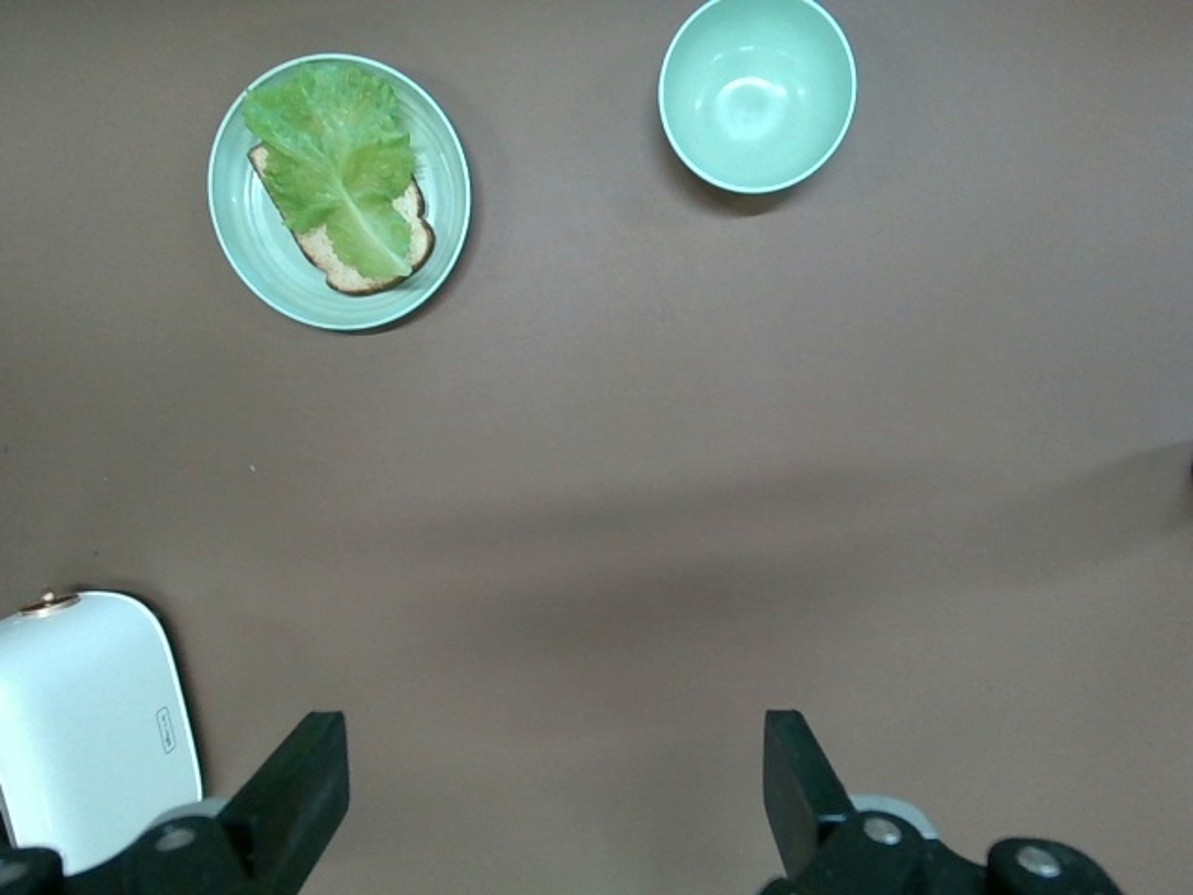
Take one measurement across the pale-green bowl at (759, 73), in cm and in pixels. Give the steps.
Actual size ≈ 13.5 cm
Edge pixels: (658, 96), (854, 96)
Size in the image = 854 - 658 = 196 px
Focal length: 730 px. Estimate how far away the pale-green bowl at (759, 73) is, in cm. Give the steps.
Depth = focal length · actual size / size in the image = 730 · 13.5 / 196 = 50.3 cm
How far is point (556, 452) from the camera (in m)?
0.590
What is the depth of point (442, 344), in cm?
57.9
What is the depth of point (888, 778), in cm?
62.7
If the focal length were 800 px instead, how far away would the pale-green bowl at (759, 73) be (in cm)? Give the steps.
Depth = focal length · actual size / size in the image = 800 · 13.5 / 196 = 55.1 cm
